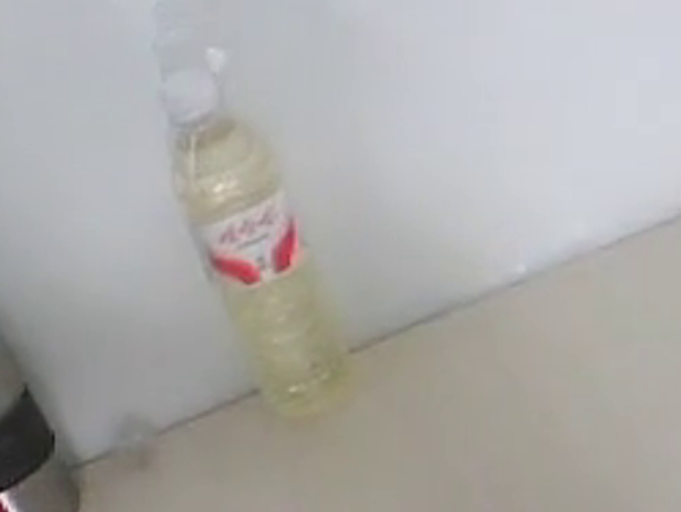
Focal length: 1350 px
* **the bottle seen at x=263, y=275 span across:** 5.8 cm
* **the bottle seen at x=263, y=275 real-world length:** 23.3 cm
